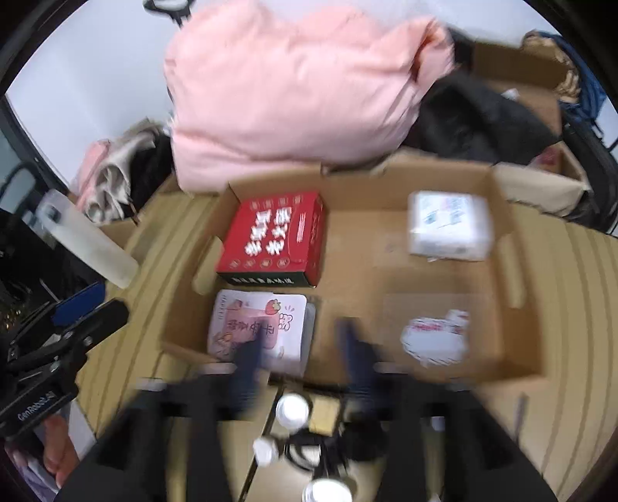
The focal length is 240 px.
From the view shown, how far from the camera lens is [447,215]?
0.189 m

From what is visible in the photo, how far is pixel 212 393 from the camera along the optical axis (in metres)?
0.063

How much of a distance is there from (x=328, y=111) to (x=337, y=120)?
1.5 cm

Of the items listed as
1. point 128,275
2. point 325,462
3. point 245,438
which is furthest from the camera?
point 128,275

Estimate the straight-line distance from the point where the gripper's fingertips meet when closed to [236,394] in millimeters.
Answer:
68

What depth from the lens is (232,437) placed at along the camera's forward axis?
17.8 cm

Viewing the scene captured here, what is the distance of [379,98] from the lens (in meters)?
0.213

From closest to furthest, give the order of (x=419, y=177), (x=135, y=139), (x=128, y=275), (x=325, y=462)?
(x=325, y=462) → (x=419, y=177) → (x=128, y=275) → (x=135, y=139)

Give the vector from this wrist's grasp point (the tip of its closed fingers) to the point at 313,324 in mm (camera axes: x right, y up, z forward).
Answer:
(7, -21, 85)

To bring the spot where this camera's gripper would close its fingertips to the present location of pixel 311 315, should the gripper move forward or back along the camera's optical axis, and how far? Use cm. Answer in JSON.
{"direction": "forward", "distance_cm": 8.4}

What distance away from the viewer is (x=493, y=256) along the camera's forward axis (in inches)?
7.31

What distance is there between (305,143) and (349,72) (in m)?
0.104

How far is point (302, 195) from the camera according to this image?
26.4 centimetres

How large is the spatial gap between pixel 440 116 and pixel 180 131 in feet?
1.256

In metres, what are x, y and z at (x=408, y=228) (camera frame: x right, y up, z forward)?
(0.114, 0.037, 0.243)

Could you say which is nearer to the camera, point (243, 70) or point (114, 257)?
point (243, 70)

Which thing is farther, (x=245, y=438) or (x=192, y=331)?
(x=192, y=331)

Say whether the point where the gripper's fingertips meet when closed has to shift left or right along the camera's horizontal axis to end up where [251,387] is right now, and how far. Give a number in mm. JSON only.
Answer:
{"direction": "left", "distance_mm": 19}

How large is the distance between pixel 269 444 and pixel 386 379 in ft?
0.510

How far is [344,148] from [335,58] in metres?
0.118

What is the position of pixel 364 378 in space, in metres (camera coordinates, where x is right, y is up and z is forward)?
(0.021, -0.041, 0.074)

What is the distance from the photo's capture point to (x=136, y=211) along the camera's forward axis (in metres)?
0.509

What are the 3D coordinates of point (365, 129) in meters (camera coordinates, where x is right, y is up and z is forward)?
(0.068, 0.150, 0.235)

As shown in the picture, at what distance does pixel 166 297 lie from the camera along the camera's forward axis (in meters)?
0.303

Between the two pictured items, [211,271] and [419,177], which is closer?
[419,177]

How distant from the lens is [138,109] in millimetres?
774

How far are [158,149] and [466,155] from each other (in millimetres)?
643
